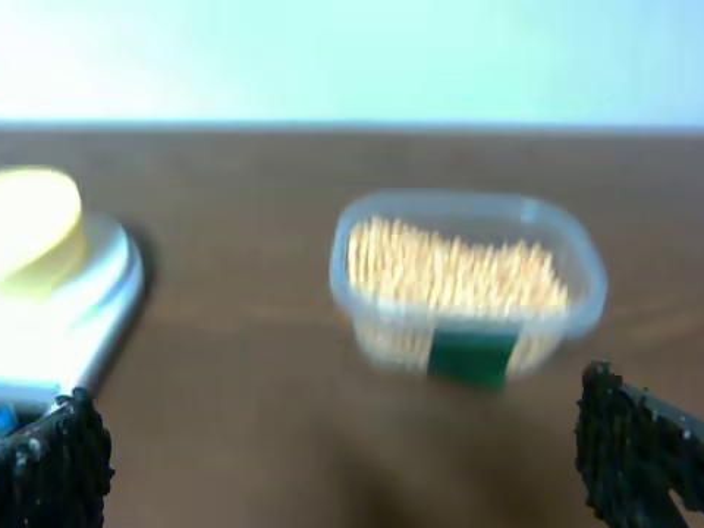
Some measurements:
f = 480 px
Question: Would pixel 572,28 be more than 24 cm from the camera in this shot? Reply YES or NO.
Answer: YES.

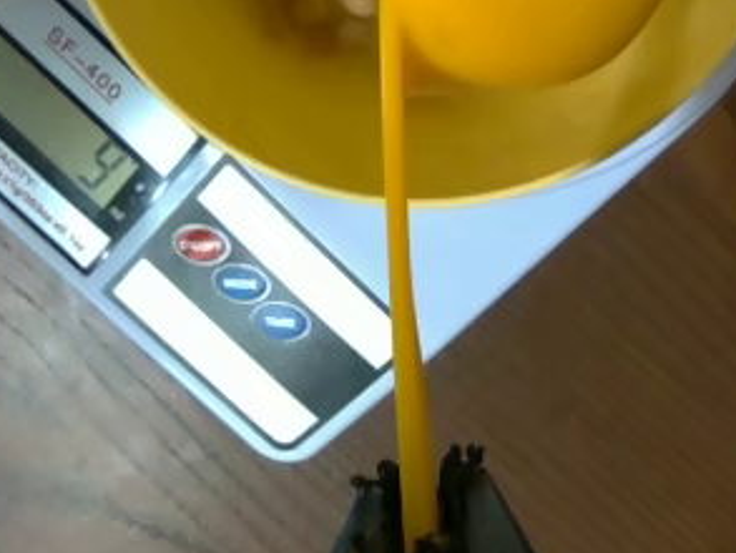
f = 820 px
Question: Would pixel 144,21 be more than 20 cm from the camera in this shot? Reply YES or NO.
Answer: NO.

